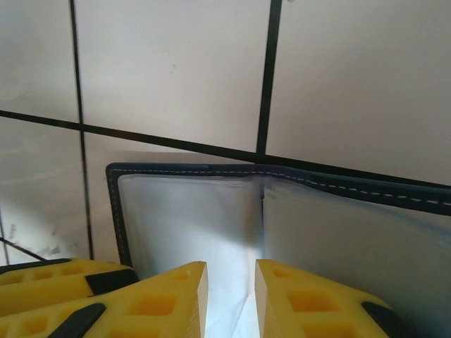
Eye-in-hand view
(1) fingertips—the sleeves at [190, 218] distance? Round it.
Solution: 4 centimeters
